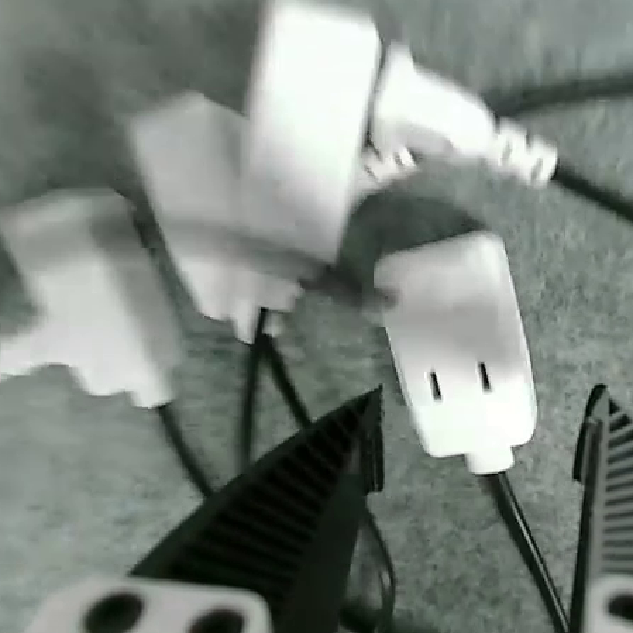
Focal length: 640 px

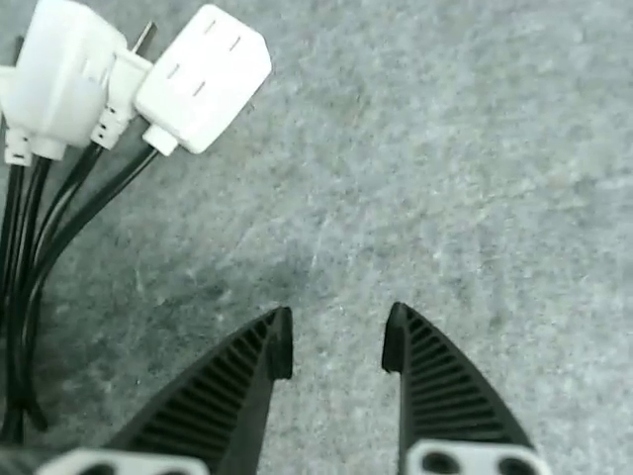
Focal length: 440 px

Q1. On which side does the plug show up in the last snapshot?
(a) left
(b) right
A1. (a)

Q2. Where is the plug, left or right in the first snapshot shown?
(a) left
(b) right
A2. (b)

